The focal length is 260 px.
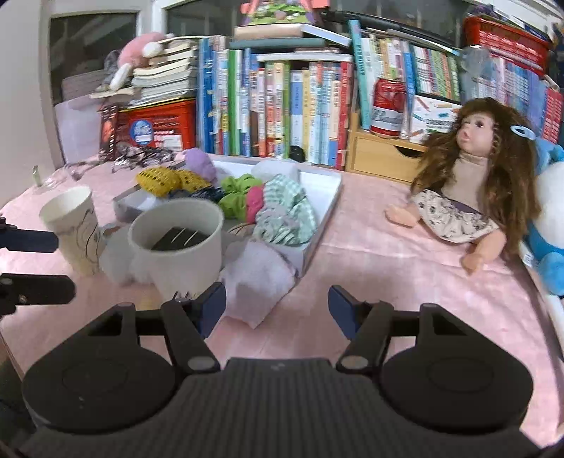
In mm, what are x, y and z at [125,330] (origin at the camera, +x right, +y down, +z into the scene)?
(-46, 32, 64)

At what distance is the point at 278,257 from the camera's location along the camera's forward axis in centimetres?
23.2

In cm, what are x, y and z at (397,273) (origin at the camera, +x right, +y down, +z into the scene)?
(13.3, 5.5, 26.9)

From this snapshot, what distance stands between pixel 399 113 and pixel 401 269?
309mm

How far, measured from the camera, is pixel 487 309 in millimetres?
210

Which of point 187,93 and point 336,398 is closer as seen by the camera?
point 336,398

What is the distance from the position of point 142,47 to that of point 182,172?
469mm

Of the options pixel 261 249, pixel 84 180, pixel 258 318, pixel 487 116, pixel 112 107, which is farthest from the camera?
pixel 112 107

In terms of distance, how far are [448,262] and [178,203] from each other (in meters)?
0.311

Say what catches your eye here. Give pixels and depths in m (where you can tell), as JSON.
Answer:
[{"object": "pale cloth", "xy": [261, 278], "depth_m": 0.210}, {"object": "doll", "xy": [472, 190], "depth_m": 0.292}, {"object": "can", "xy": [388, 107], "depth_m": 0.421}, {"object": "white tray", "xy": [328, 204]}, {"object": "checked cloth", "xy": [286, 211], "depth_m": 0.282}]

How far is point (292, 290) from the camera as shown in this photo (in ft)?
0.832

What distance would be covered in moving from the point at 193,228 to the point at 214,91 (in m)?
0.451

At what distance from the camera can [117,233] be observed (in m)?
0.251

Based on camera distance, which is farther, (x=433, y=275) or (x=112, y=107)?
(x=112, y=107)

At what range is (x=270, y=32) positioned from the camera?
46.5 centimetres

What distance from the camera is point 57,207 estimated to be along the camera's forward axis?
0.773 ft

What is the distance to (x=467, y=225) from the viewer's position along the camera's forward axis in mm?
295

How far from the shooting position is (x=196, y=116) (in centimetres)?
58.2
